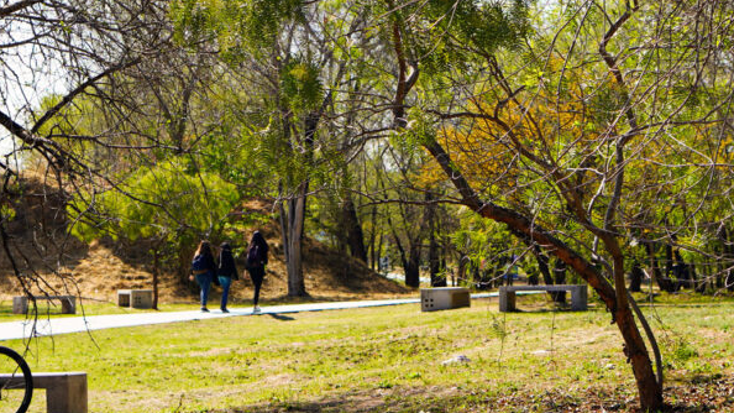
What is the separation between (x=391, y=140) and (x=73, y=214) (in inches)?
102

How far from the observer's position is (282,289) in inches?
1477

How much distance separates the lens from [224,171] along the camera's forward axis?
19.5m

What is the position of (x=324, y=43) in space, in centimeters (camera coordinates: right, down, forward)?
(-34, -130, 807)

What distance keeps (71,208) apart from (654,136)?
17.4 ft

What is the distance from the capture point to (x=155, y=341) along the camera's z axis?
16.4 metres

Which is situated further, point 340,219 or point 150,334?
point 340,219

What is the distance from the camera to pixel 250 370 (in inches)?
497

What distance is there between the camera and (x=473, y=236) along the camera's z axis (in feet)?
62.9

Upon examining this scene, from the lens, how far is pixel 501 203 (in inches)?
305

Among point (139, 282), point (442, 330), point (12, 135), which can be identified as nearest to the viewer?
point (12, 135)

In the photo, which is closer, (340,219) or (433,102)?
(433,102)

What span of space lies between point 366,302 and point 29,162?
21651 mm

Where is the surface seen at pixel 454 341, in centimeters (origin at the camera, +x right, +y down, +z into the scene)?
(115, 180, 1360)

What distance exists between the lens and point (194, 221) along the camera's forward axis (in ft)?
28.6

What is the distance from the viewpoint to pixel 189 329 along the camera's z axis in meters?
18.2

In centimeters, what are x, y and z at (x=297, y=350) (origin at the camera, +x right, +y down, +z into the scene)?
(-99, 202, 1420)

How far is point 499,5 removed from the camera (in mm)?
7452

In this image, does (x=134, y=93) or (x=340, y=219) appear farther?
(x=340, y=219)

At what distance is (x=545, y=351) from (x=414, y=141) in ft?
16.0

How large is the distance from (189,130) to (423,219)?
3736 centimetres

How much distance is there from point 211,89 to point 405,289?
3363 centimetres

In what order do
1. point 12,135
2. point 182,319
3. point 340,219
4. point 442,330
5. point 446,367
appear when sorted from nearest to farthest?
point 12,135 < point 446,367 < point 442,330 < point 182,319 < point 340,219
